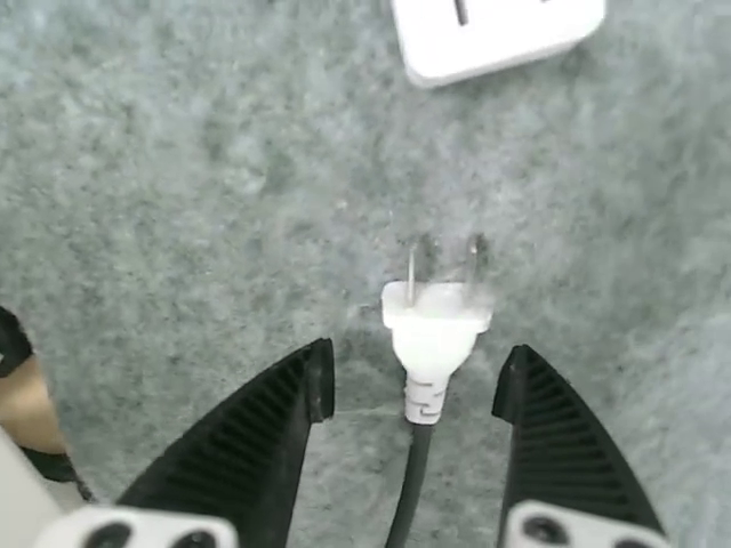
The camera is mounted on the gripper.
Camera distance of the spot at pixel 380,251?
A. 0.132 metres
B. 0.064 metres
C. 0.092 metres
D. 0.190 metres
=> A.
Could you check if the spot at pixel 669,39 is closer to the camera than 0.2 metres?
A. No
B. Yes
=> B.
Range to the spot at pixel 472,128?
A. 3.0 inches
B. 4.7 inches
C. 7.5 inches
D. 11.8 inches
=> B.
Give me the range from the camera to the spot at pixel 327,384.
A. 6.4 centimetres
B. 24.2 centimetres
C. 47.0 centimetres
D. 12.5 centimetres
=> D.
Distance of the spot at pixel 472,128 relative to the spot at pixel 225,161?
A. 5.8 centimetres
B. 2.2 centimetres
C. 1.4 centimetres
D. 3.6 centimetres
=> A.
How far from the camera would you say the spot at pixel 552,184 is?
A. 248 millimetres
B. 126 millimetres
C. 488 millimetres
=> B.
